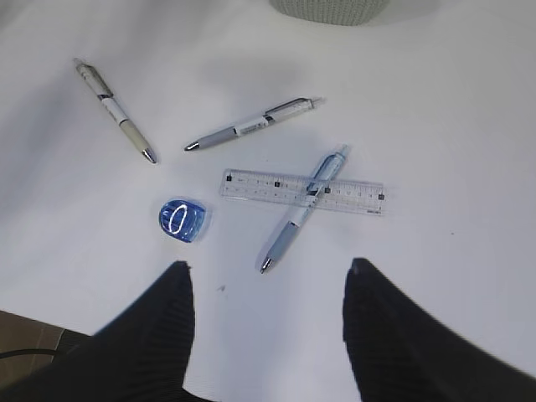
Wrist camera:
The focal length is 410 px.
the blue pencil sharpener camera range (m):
0.391
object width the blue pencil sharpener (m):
0.042
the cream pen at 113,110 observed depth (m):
0.428
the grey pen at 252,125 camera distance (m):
0.413
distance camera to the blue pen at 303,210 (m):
0.393
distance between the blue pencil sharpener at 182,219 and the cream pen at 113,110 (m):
0.141
